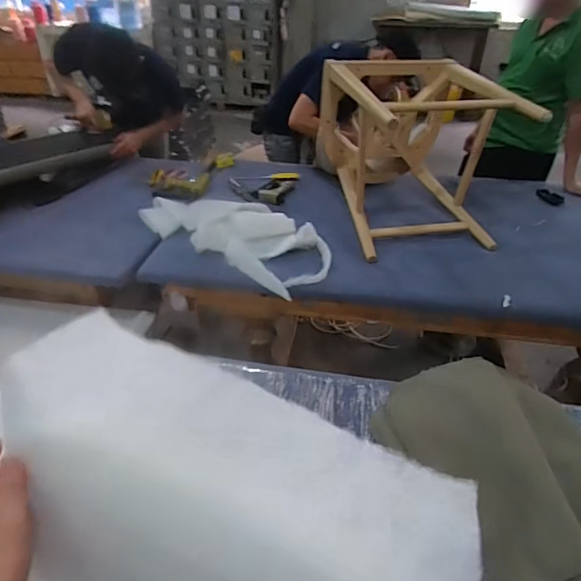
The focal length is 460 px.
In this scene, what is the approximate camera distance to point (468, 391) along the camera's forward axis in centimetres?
102.5

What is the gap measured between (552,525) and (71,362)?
2.726 ft

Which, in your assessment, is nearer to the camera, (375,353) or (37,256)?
(37,256)

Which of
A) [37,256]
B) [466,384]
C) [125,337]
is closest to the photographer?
[125,337]

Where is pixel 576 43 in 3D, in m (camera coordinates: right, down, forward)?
(0.996, -0.862, 1.597)

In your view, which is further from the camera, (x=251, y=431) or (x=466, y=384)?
(x=466, y=384)

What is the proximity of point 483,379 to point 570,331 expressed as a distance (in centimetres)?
31.3

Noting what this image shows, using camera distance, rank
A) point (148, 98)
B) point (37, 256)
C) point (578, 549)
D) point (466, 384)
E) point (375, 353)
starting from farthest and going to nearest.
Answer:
point (375, 353) > point (148, 98) > point (37, 256) > point (466, 384) > point (578, 549)

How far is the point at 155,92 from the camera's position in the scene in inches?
74.66

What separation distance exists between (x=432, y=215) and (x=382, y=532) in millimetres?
1409

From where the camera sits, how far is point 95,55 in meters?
1.717

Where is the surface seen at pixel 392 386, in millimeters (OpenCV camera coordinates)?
(250, 234, 1120)

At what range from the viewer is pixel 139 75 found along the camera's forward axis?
5.980 feet

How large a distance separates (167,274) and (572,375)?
1289 millimetres

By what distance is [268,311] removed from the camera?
4.977 feet

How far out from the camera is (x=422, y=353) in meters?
2.216

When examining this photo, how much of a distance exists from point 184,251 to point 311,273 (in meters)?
0.410

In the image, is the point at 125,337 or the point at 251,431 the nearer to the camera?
the point at 251,431

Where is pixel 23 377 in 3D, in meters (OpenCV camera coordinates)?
(-0.281, 0.091, 0.483)

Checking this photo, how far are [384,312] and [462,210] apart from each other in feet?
1.605

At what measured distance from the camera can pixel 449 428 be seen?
1.002 meters

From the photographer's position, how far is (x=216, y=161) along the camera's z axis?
2022 millimetres

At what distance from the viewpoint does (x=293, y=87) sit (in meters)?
1.961
